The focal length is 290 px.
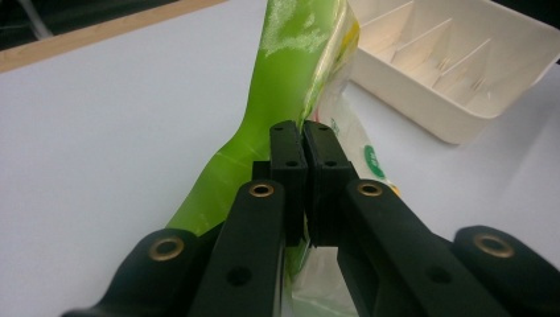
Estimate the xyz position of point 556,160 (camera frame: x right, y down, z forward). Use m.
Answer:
(0.305, 0.003, 0.311)

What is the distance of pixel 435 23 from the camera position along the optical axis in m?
0.359

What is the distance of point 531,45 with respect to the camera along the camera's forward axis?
0.996 feet

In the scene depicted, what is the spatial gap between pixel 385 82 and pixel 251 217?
0.285m

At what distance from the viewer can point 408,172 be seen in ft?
0.905

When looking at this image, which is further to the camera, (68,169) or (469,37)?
(469,37)

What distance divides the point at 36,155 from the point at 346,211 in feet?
0.923

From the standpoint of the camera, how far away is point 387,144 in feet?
0.970

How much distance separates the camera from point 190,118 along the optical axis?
289 mm

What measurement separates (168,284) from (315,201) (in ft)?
0.156

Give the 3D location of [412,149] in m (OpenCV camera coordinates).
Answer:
(0.138, -0.008, 0.294)

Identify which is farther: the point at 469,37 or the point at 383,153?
the point at 469,37

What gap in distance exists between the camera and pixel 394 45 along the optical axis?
399 mm

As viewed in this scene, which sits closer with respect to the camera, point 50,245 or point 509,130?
point 50,245

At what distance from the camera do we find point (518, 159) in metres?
0.305

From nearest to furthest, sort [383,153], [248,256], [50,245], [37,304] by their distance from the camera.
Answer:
[248,256] → [37,304] → [50,245] → [383,153]

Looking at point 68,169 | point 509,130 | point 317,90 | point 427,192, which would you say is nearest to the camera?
point 317,90

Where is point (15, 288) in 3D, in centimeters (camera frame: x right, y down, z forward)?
(-16.8, 8.3, 18.1)

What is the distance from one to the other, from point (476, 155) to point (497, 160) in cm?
2.3

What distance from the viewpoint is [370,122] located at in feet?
1.027

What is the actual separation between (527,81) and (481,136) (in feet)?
0.230

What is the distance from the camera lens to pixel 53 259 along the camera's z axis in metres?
0.194

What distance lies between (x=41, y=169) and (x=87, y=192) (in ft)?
0.157
